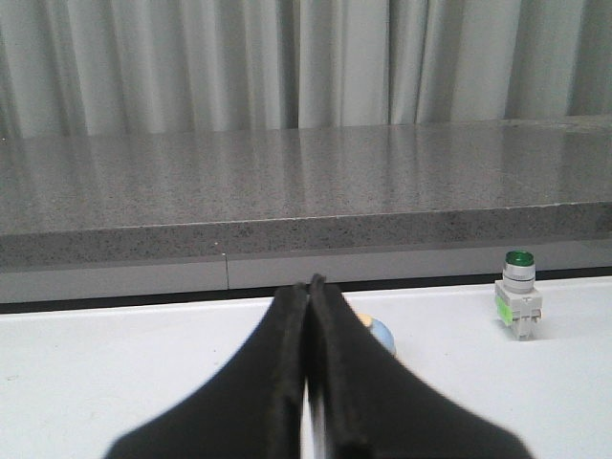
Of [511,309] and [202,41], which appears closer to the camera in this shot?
[511,309]

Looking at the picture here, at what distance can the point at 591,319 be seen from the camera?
47.9cm

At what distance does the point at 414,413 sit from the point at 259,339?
3.6 cm

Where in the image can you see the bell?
[381, 335]

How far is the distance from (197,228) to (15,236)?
0.19 meters

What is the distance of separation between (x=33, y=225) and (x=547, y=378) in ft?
1.75

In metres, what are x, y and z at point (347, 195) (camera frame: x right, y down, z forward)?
(0.051, -0.016, 0.584)

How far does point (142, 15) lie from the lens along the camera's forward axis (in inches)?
40.56

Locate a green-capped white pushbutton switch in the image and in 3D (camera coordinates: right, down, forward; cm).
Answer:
[518,298], at (19.5, 8.3, 43.4)

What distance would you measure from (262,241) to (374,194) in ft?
0.52

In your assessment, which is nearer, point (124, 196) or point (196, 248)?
point (196, 248)

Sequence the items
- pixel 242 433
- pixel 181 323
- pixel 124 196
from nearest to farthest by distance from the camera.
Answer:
1. pixel 242 433
2. pixel 181 323
3. pixel 124 196

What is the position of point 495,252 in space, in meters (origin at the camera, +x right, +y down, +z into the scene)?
(0.218, 0.051, 0.544)

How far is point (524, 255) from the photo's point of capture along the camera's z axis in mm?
437

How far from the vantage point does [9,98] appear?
1.09 meters

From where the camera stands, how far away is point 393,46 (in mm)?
1101

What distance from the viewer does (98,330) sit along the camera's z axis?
0.49 m

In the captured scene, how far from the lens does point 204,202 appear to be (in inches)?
22.82

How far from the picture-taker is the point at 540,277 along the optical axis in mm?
564
